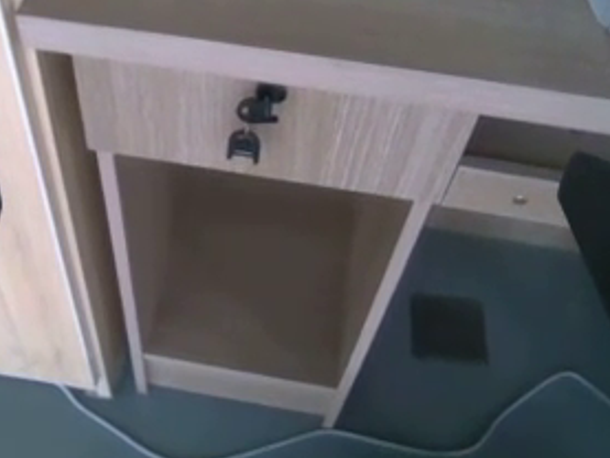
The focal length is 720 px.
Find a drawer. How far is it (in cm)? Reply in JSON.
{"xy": [353, 144], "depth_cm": 53.9}
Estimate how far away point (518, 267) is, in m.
1.228
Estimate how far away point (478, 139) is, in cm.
53.4
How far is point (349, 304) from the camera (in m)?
0.967
